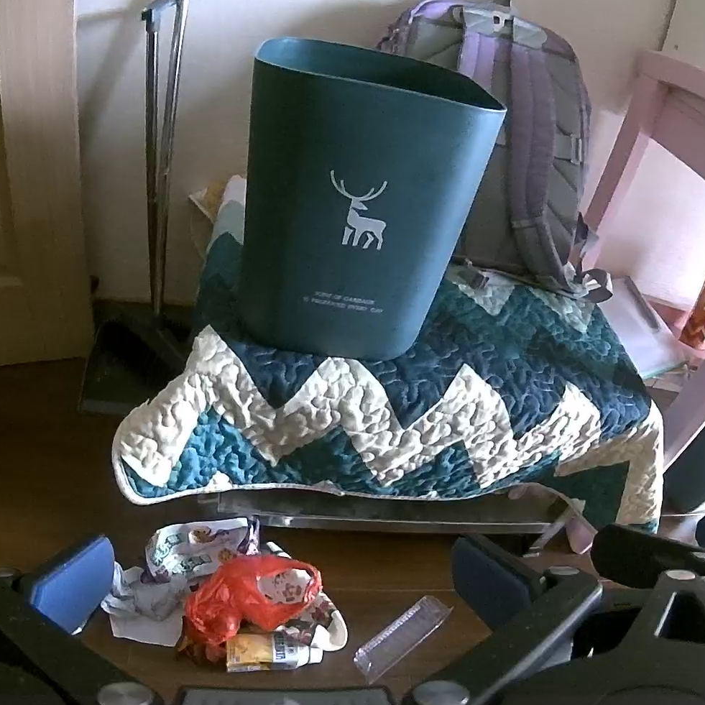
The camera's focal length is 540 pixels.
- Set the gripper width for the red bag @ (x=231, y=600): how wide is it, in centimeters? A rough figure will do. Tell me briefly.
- The red bag @ (x=231, y=600) measures 10 cm across.
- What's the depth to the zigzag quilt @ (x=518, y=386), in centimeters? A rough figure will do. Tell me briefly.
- The depth of the zigzag quilt @ (x=518, y=386) is 58 cm.
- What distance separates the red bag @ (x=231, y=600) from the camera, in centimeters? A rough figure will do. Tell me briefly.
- In camera coordinates, the red bag @ (x=231, y=600) has a depth of 69 cm.
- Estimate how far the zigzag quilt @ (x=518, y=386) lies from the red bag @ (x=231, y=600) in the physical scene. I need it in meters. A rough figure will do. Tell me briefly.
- The real-world distance between the red bag @ (x=231, y=600) and the zigzag quilt @ (x=518, y=386) is approximately 0.45 m.
